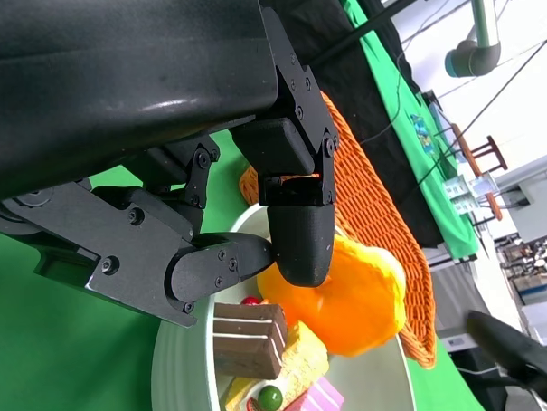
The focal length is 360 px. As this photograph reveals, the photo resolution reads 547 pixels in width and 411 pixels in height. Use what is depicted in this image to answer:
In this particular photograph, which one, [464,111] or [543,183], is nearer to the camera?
[543,183]

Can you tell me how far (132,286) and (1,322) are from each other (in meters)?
0.133

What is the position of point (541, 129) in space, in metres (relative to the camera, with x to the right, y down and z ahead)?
(1.386, -0.396, 1.768)

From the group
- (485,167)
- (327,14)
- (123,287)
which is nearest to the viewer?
(123,287)

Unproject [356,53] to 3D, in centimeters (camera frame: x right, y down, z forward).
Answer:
(20.4, -37.2, 86.0)

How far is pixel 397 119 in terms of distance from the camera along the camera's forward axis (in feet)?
2.894

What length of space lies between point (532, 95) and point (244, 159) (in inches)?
75.35

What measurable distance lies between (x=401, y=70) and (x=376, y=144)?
1.239ft

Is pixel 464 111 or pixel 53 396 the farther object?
pixel 464 111

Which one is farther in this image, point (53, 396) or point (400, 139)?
point (400, 139)

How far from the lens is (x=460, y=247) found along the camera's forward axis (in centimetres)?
95.9

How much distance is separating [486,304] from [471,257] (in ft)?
0.559

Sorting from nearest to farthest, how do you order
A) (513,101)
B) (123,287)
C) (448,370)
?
(123,287), (448,370), (513,101)

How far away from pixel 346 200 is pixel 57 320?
36.3 centimetres

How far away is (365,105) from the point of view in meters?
0.902

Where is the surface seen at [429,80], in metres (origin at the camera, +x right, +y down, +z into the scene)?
(0.754, -0.608, 1.685)

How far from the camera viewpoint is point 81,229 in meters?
0.076

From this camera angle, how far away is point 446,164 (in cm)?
110.0

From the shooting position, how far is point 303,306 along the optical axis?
249 mm

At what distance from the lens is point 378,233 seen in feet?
1.568

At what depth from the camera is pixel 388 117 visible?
0.893 meters

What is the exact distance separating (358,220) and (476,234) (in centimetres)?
105.5

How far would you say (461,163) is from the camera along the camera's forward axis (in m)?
1.131
